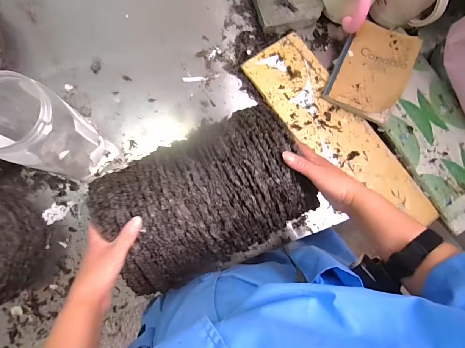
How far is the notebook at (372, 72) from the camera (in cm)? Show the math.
Endpoints: (394, 30), (354, 113)
Physical span ≈ 19.7 cm
Apparent span = √((394 − 354)² + (113 − 30)²) = 92 px
Focal length ≈ 290 px
Depth = focal length × physical span / apparent span = 290 × 19.7 / 92 = 62.1 cm
